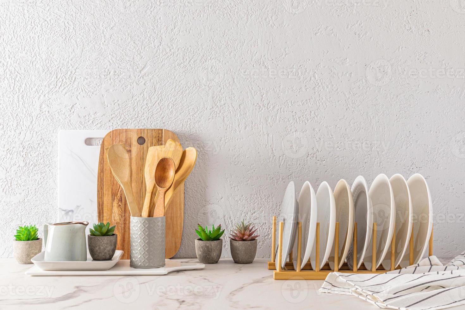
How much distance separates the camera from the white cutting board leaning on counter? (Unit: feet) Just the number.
5.5

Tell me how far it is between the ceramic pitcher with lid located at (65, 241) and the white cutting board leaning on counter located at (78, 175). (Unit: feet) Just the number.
0.8

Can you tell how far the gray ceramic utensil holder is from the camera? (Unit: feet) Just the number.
4.9

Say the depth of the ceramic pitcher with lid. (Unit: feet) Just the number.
4.9

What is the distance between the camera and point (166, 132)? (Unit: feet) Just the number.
5.5

